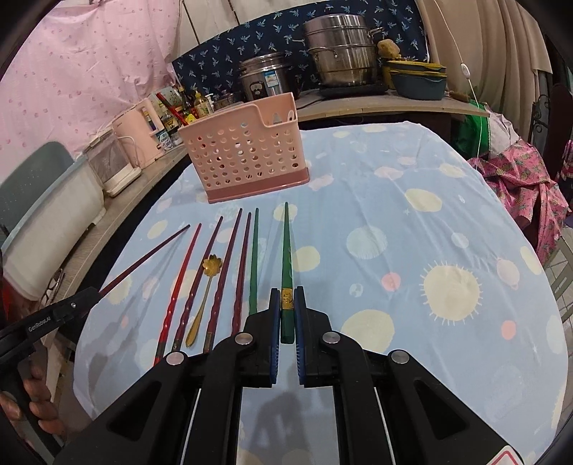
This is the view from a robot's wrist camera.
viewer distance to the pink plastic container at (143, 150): 64.4 cm
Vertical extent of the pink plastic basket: 13.7 cm
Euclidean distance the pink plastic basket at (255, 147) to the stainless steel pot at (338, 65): 65.3 cm
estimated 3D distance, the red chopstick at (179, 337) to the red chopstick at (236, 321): 7.3 cm
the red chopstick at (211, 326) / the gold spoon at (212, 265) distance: 8.0 cm
